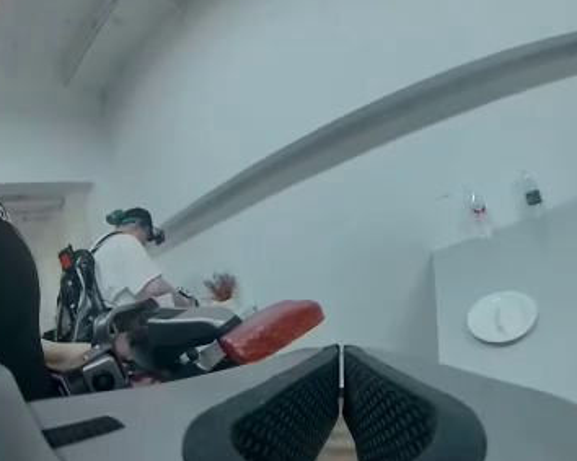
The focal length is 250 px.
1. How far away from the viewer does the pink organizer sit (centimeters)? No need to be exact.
I don't see the pink organizer anywhere in the frame.
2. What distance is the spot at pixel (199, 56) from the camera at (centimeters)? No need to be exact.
Roughly 149 cm from the viewpoint.
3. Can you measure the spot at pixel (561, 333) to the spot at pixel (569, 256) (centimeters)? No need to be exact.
It's about 32 cm.
